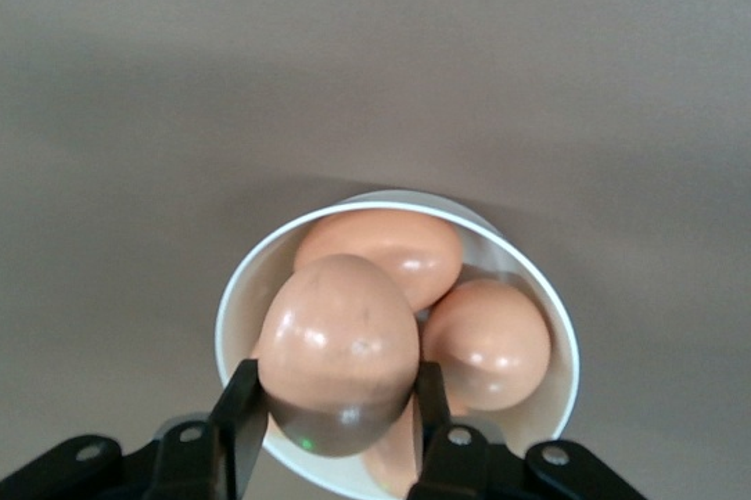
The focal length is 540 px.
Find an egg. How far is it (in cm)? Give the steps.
Location: (338, 346)
Edges: (306, 449), (368, 262)
Size in the image = √((368 - 306)² + (449 - 262)²) = 197 px
True size ≈ 5.4 cm
Depth = focal length · true size / size in the image = 540 · 5.4 / 197 = 14.8 cm
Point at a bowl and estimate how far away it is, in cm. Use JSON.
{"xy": [538, 418], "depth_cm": 18.0}
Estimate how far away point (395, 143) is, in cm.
19.3
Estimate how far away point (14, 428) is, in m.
0.276
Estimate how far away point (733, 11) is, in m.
0.163
